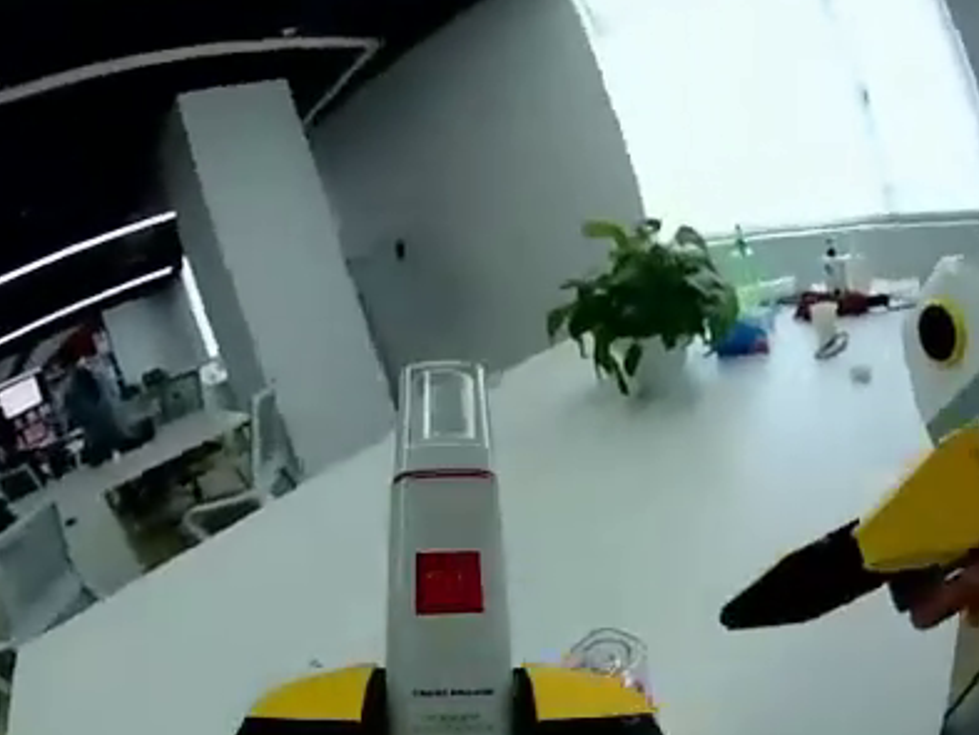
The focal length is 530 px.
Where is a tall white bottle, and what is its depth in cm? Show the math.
Location: (447, 579)
Edge pixels: (389, 586), (504, 586)
Span in the image = 504 - 389 = 115 px
True span: about 2.5 cm
Depth = focal length * true span / span in the image = 530 * 2.5 / 115 = 11.5 cm
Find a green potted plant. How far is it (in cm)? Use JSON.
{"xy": [641, 297], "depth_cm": 89.8}
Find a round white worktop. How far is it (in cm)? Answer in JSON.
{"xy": [671, 516], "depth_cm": 60.8}
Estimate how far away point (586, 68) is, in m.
2.056
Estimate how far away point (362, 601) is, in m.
0.655
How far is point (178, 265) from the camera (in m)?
4.945
